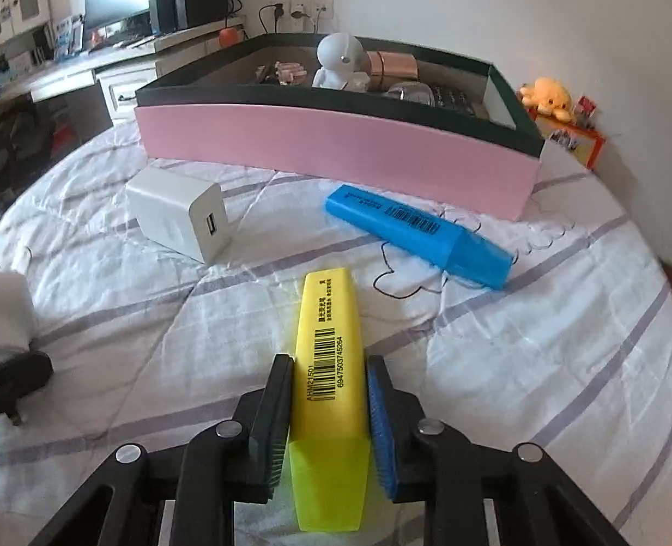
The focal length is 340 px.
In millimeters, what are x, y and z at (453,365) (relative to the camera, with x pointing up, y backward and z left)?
(-35, -121, -46)

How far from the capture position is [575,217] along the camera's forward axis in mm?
194

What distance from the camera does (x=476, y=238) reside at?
148 mm

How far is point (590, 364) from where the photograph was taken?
0.388 ft

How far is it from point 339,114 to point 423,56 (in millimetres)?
229

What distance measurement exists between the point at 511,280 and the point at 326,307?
95mm

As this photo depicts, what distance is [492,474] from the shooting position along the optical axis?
0.062m

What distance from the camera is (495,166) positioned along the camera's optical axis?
6.54 inches

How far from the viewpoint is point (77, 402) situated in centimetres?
9.8

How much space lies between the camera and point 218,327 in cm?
12.9

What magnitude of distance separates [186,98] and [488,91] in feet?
0.976

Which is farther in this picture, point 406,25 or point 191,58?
point 406,25

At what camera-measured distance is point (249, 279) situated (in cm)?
14.7

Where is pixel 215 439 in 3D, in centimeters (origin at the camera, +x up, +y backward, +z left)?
(-3.9, -6.8, 2.8)

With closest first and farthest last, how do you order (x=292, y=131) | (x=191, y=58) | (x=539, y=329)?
(x=539, y=329) → (x=292, y=131) → (x=191, y=58)

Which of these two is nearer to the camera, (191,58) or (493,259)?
(493,259)

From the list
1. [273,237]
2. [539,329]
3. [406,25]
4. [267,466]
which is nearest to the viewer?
[267,466]

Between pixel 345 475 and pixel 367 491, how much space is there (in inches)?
0.58

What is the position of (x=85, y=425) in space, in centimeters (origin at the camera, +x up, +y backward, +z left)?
(-5.8, -9.2, 9.6)

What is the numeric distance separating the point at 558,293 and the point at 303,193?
0.152m

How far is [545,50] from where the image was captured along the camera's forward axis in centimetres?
82.2

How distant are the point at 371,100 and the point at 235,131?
3.51 inches
